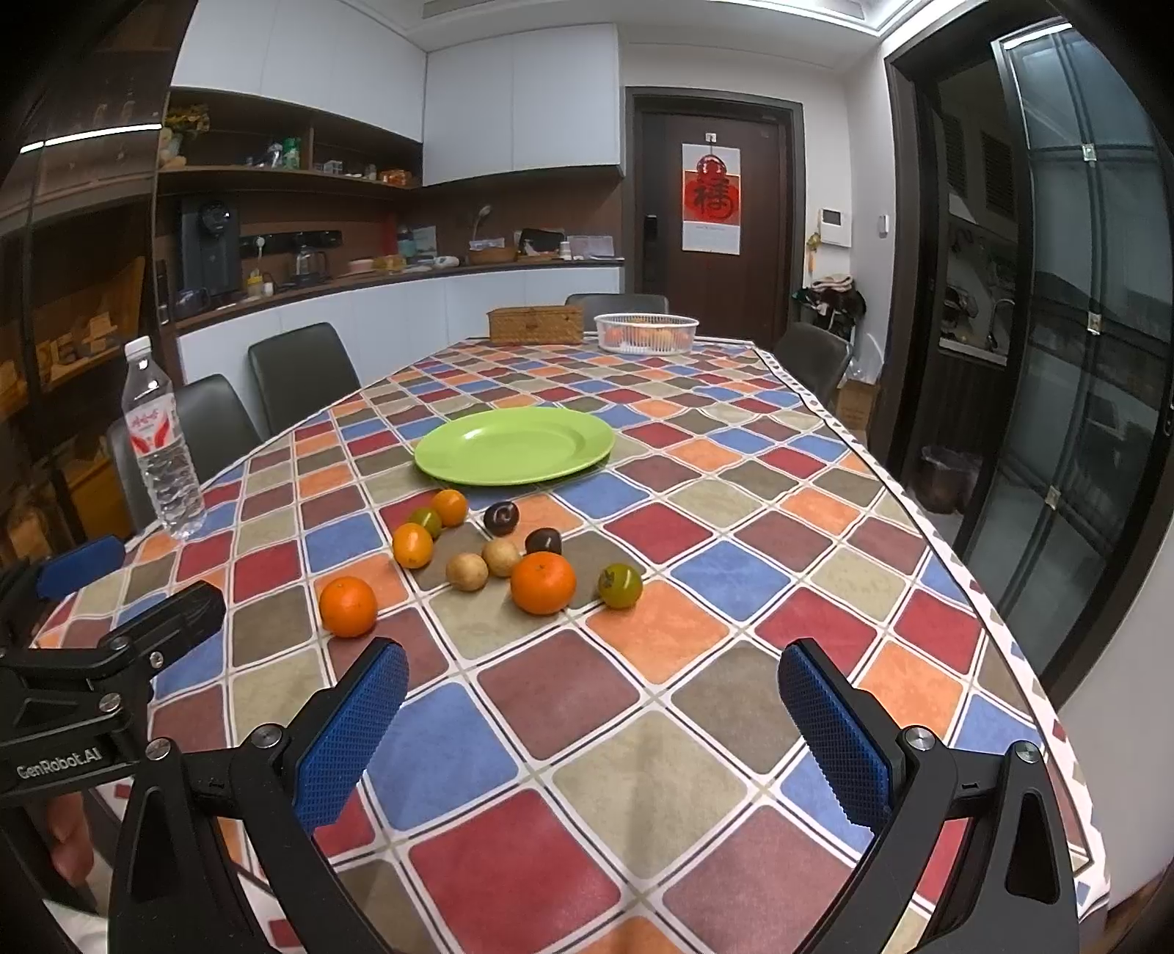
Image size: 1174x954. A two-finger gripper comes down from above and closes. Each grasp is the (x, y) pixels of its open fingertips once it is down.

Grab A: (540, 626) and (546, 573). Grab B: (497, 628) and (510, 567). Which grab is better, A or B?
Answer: A

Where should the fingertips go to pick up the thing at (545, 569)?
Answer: [[486, 613], [581, 568]]

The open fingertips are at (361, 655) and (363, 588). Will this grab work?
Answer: Yes

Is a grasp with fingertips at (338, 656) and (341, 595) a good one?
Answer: Yes

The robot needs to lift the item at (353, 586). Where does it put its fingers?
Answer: [[302, 616], [407, 628]]

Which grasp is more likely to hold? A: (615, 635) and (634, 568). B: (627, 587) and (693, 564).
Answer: A

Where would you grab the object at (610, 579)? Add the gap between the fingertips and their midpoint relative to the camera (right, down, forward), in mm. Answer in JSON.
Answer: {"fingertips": [[608, 632], [645, 572]], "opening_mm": 62, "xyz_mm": [22, 60, 283]}

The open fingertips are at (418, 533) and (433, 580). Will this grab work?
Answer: No

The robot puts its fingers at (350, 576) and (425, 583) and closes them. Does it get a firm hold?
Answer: No

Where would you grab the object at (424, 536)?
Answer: [[383, 566], [448, 549]]

